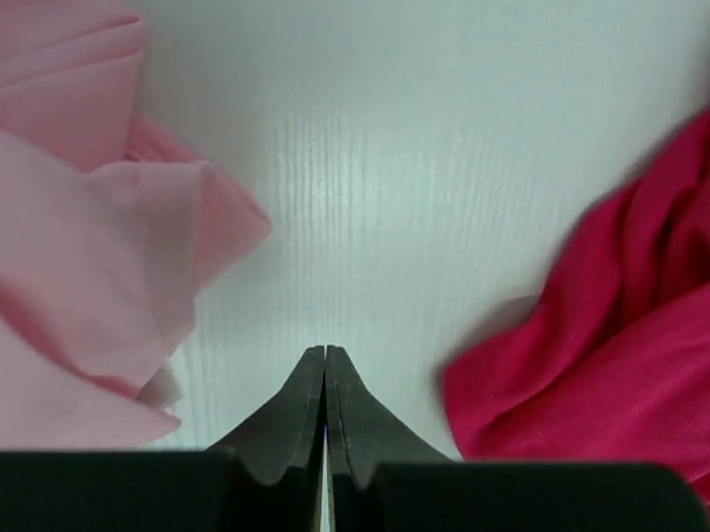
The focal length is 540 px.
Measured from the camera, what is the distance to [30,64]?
0.485 ft

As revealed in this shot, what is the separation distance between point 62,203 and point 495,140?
0.14m

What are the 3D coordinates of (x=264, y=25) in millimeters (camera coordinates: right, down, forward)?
(-28, -73, 164)

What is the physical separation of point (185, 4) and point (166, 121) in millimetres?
34

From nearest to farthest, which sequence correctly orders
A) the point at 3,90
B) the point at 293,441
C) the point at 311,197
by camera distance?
the point at 293,441 → the point at 3,90 → the point at 311,197

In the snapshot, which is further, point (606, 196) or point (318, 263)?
point (606, 196)

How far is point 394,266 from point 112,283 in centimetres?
9.9

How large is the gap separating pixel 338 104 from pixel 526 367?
122 mm

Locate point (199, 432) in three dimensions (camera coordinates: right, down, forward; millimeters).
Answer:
(-61, 66, 204)

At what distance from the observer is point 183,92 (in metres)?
0.16

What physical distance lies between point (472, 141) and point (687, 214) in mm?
85

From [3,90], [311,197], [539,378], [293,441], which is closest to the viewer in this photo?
[293,441]

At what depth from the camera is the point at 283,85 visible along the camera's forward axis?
0.17 metres

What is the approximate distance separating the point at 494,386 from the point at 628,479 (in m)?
0.19

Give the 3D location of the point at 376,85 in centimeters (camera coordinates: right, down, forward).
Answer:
(0.7, -5.9, 17.9)

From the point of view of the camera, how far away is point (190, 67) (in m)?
0.16

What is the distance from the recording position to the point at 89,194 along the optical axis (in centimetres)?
15.4

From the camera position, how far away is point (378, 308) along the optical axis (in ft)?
0.68

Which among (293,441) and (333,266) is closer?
(293,441)

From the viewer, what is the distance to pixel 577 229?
218 mm

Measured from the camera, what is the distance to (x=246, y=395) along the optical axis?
8.03 inches

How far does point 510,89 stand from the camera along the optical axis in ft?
0.63

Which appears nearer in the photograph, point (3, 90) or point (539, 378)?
point (3, 90)
